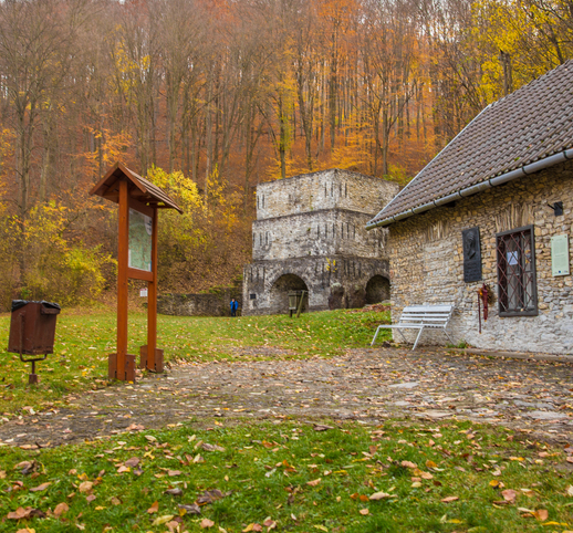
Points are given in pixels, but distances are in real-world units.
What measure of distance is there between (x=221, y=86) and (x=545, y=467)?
34.7m

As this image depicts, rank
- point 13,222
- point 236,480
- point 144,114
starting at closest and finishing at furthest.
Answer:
point 236,480 → point 13,222 → point 144,114

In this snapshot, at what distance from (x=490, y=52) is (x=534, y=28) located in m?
4.11

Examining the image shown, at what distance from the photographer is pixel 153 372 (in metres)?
8.64

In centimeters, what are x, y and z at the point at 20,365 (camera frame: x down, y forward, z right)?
(148, 831, -398)

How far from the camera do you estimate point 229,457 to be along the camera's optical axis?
399cm

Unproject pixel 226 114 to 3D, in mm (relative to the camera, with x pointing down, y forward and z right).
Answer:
(-9636, 34921, -3818)

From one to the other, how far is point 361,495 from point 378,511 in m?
0.20

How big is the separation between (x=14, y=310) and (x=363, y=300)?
2410 centimetres

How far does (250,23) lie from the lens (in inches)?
1347

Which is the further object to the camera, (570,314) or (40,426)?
(570,314)

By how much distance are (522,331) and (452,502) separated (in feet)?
26.1

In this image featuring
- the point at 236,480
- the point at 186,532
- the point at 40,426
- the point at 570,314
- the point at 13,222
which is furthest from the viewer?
the point at 13,222

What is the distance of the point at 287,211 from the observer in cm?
3179

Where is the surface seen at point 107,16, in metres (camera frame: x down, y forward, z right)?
(-13.98, 30.62, -9.97)

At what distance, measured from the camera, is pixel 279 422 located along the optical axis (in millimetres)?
4980

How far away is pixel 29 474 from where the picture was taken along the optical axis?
366 centimetres

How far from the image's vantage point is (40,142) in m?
29.8

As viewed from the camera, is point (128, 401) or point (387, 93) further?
point (387, 93)

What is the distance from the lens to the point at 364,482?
3.46 metres

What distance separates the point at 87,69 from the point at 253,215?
13.4 metres

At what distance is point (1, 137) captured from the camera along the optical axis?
24122 millimetres

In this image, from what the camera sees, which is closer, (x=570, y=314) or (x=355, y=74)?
(x=570, y=314)
